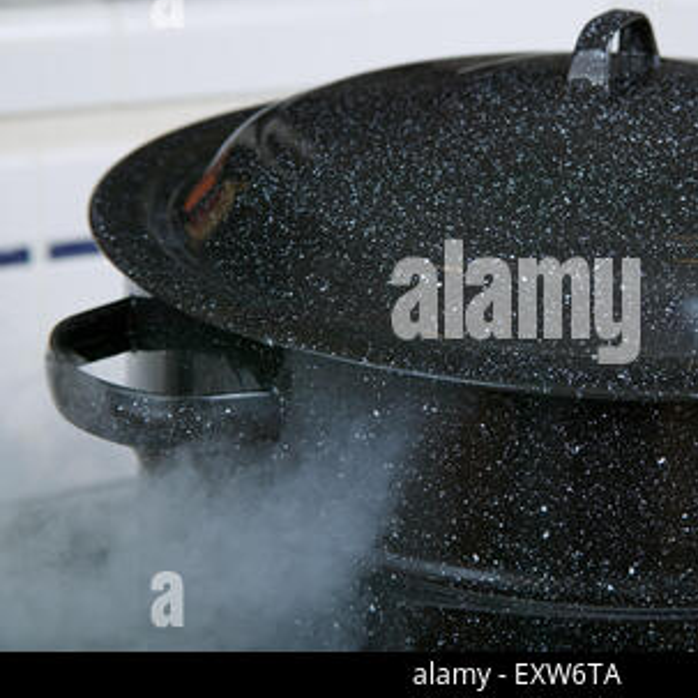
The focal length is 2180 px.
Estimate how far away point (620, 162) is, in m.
0.806
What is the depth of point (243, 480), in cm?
79.6
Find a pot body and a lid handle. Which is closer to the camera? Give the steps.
Pot body: at (664, 510), depth: about 75.7 cm
Lid handle: at (625, 56), depth: about 87.4 cm
Depths: 75.7 < 87.4
Closer to the camera: pot body
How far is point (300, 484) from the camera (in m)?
0.782
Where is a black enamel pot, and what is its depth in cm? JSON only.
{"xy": [567, 448], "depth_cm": 74.8}
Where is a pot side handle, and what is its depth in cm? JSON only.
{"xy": [150, 406], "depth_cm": 77.3}
